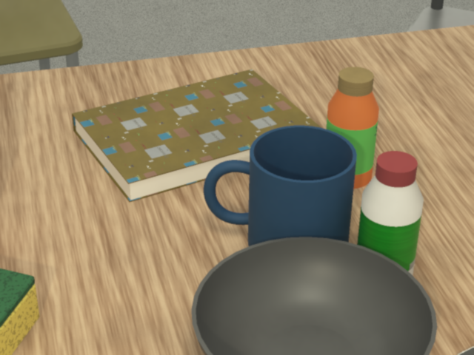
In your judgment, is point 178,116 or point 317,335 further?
point 178,116

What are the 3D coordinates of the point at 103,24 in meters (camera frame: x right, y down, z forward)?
(-0.444, -0.510, 3.272)

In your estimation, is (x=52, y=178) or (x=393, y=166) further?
(x=52, y=178)

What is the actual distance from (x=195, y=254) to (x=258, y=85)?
0.26 m

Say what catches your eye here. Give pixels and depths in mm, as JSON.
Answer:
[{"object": "mug", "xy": [291, 198], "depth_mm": 745}]

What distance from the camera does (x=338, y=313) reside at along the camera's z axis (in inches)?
28.93

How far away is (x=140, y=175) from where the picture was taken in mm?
861

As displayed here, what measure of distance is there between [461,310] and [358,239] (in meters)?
0.09

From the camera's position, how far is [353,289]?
2.423 ft

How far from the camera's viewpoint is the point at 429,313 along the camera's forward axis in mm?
680

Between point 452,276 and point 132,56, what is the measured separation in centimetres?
239.2

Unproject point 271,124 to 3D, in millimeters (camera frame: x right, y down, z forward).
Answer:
(33, -50, 936)

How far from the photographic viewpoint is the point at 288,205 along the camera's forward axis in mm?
749

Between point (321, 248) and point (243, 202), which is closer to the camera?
point (321, 248)

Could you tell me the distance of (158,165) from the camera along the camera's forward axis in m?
0.88

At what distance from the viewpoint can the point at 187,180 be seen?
88.5 cm

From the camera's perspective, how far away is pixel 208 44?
10.345ft

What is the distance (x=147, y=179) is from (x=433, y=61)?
40.0cm
